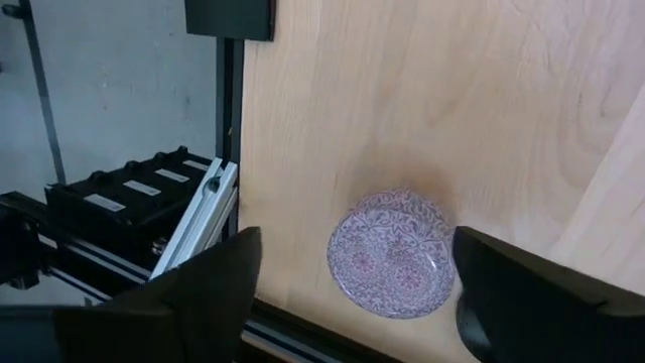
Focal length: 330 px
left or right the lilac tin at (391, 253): right
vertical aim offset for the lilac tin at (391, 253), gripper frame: down 2.6 cm
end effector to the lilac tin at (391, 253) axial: 3.3 cm
